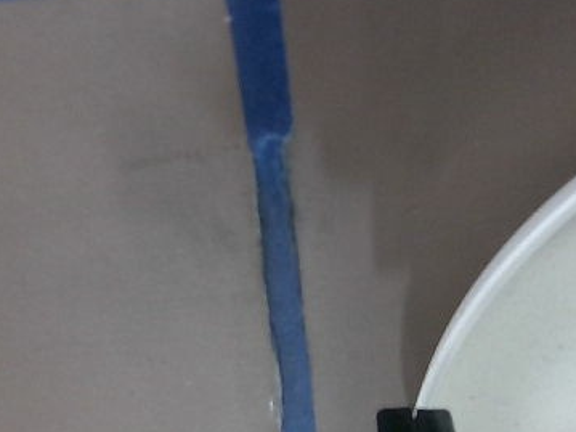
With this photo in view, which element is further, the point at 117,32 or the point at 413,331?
the point at 413,331

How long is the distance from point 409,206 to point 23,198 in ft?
0.274

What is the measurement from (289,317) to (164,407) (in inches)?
1.69

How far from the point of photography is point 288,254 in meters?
0.176

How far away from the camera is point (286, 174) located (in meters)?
0.165

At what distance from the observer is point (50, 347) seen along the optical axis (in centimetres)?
18.5

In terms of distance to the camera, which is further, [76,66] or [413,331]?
[413,331]

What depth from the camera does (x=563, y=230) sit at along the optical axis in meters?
0.173

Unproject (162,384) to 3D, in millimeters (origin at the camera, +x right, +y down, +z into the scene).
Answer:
(-32, 43, 193)

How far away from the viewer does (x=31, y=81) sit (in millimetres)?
152

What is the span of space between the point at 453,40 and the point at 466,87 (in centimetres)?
1.0

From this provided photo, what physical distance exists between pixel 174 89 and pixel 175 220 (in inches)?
1.20

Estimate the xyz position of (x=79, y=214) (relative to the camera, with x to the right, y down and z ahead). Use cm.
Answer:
(-4.5, 0.0, 16.8)

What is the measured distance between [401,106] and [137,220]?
63mm

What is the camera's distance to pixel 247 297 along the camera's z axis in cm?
18.1

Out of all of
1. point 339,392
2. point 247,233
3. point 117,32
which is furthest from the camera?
point 339,392

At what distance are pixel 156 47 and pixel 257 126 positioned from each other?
25 millimetres

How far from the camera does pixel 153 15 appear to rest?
5.79 inches

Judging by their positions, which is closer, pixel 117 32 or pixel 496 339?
pixel 117 32

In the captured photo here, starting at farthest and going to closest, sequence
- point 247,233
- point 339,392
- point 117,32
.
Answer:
point 339,392 → point 247,233 → point 117,32

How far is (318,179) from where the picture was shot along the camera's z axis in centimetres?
16.6

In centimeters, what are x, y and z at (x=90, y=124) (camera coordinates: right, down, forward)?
(-3.9, -1.8, 15.7)

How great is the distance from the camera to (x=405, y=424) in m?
0.139
